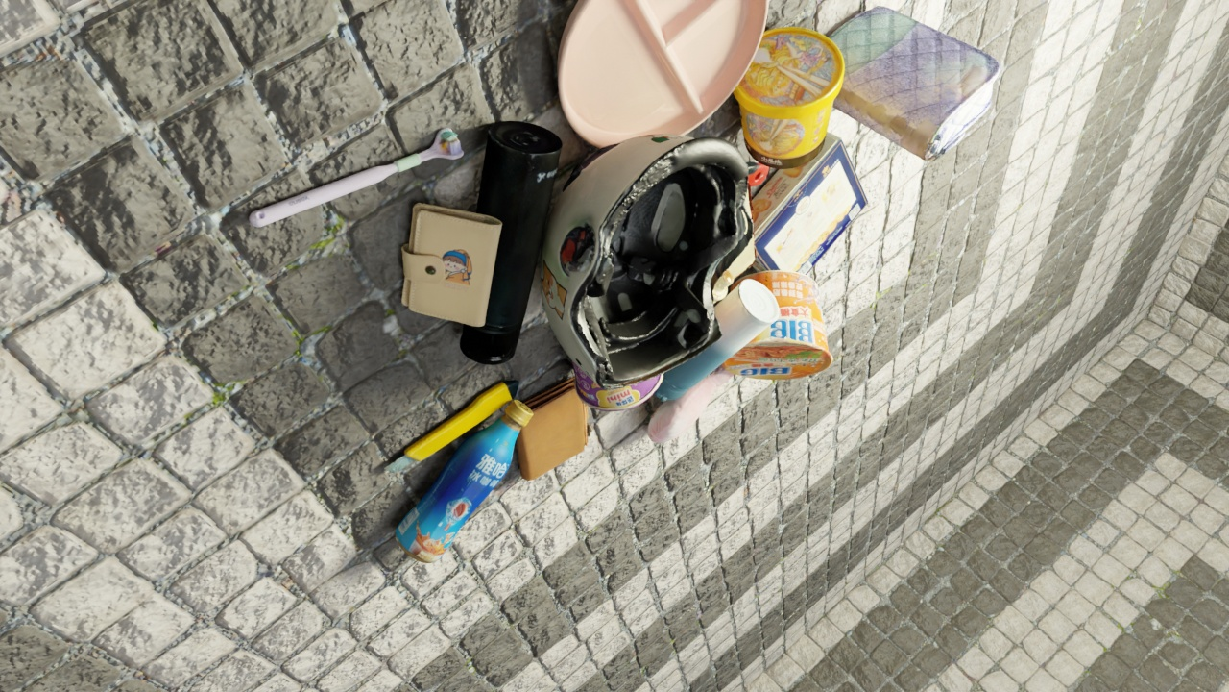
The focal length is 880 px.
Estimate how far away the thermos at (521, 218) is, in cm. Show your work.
Edges: (526, 122), (488, 363)
Physical size parallel to the image plane ≈ 24.1 cm
Size in pixels = √((526 - 488)² + (363 - 122)²) = 244 px
Depth = focal length × physical size / size in pixels = 880 × 24.1 / 244 = 86.9 cm
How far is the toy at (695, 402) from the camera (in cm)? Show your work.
Edges: (648, 437), (729, 372)
Physical size parallel to the image plane ≈ 14.8 cm
Size in pixels = √((729 - 648)² + (437 - 372)²) = 104 px
Depth = focal length × physical size / size in pixels = 880 × 14.8 / 104 = 125.2 cm
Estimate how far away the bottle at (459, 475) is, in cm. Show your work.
Edges: (526, 405), (409, 554)
Physical size parallel to the image plane ≈ 22.5 cm
Size in pixels = √((526 - 409)² + (554 - 405)²) = 189 px
Depth = focal length × physical size / size in pixels = 880 × 22.5 / 189 = 104.8 cm
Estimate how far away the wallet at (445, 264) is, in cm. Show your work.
Edges: (457, 209), (437, 318)
Physical size parallel to the image plane ≈ 10.4 cm
Size in pixels = √((457 - 437)² + (318 - 209)²) = 111 px
Depth = focal length × physical size / size in pixels = 880 × 10.4 / 111 = 82.5 cm
